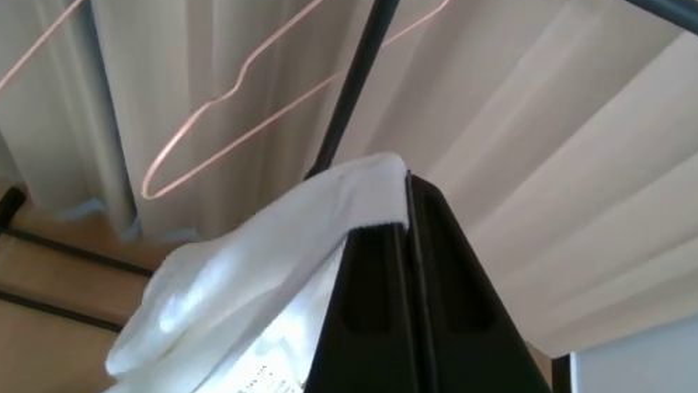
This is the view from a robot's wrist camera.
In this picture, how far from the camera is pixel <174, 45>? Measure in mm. 778
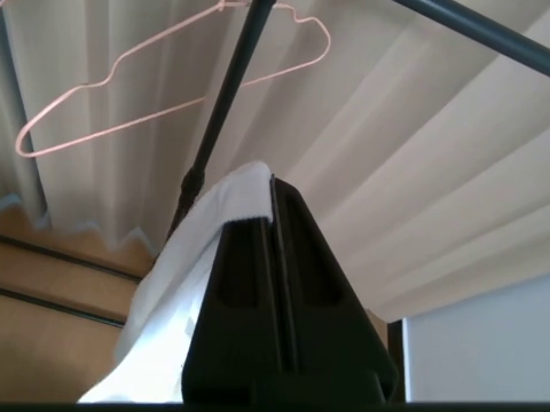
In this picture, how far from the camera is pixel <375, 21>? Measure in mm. 548
